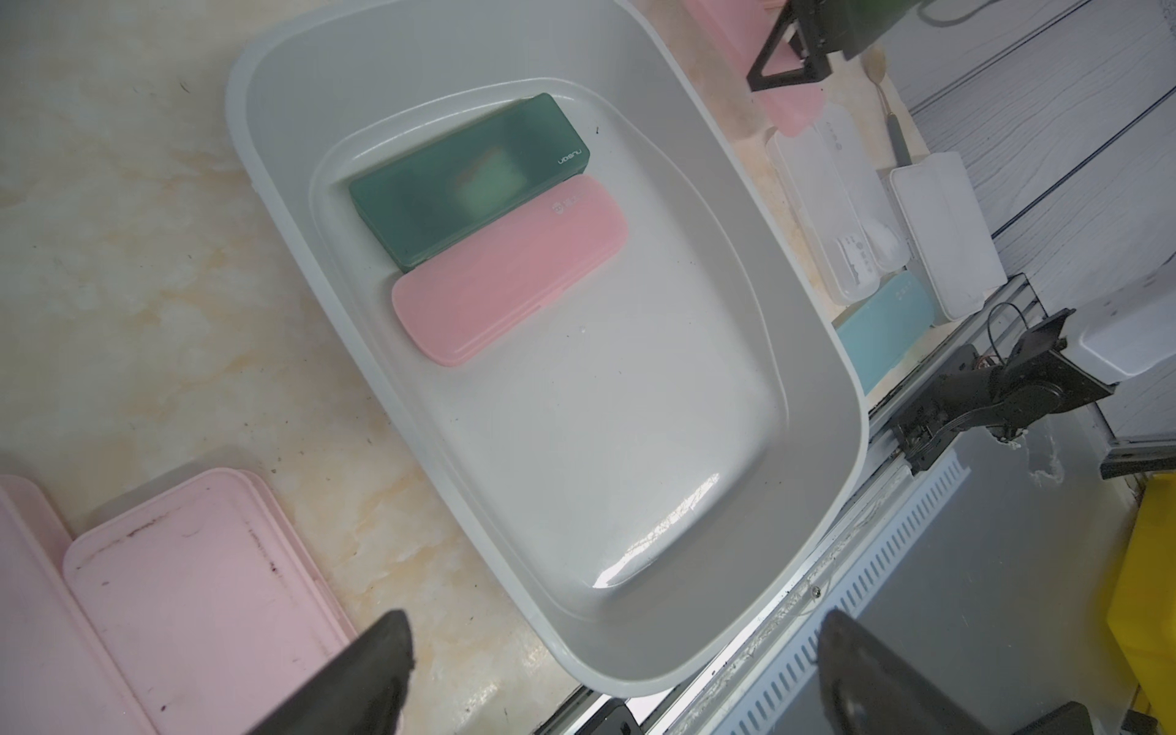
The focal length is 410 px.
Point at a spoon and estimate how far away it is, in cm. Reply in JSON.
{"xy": [896, 141], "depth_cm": 56.8}
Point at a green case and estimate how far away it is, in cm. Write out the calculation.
Position in the image: (435, 195)
Endpoints: (372, 230), (566, 119)
Apparent size = sqrt((566 - 372)^2 + (230 - 119)^2) = 224 px
Actual size: about 19.0 cm
Depth = focal length * actual size / apparent size = 410 * 19.0 / 224 = 34.8 cm
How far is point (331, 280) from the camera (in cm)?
23.8
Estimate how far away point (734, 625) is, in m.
0.271
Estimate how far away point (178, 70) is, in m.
0.300
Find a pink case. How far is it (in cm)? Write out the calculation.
Position in the image: (471, 292)
Endpoints: (409, 335), (612, 199)
Apparent size = sqrt((612 - 409)^2 + (335 - 199)^2) = 244 px
Actual size: about 20.8 cm
Depth = focal length * actual size / apparent size = 410 * 20.8 / 244 = 35.0 cm
